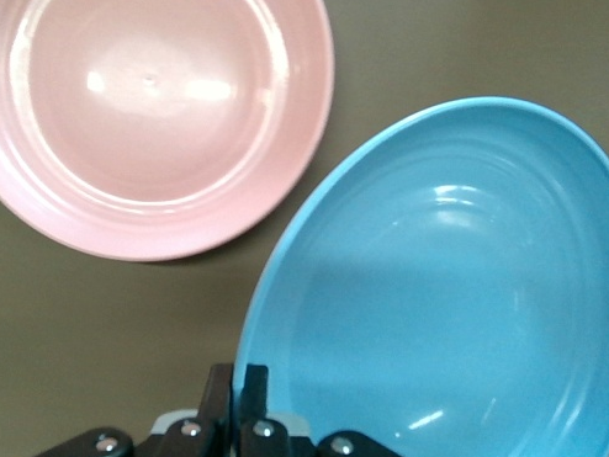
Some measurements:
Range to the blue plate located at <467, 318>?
0.201 m
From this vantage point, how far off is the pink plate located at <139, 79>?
0.266 m
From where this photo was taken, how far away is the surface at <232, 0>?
0.264 m
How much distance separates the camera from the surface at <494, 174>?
0.188 m
